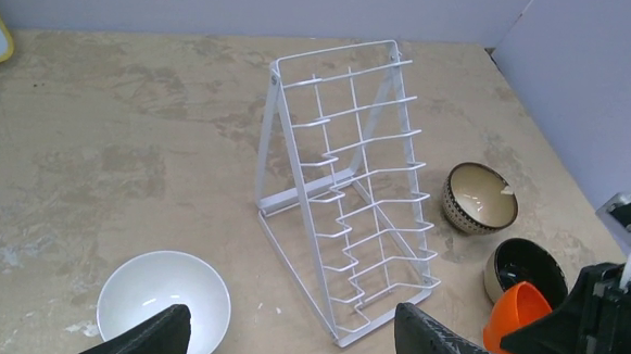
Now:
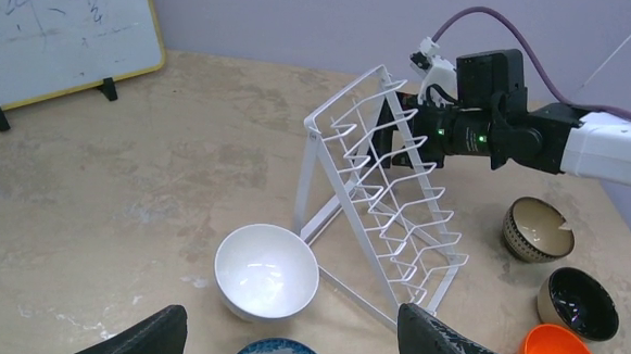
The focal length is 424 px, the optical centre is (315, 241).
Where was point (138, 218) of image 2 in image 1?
[2, 261]
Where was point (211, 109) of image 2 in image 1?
[86, 103]
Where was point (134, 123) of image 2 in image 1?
out of view
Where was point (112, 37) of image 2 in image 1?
out of view
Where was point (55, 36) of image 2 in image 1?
out of view
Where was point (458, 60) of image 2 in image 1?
moved
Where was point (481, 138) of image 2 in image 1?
moved
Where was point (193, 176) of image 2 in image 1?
[71, 194]
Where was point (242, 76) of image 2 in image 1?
[123, 55]
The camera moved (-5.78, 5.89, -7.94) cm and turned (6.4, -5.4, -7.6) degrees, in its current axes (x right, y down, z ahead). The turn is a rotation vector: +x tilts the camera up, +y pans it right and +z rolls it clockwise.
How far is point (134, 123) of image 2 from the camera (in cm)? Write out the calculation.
Match in image 1: out of view, so can't triangulate
Depth by eye ~ 60.9 cm
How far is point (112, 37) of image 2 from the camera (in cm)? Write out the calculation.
Match in image 1: out of view, so can't triangulate
Depth by eye ~ 59.6 cm
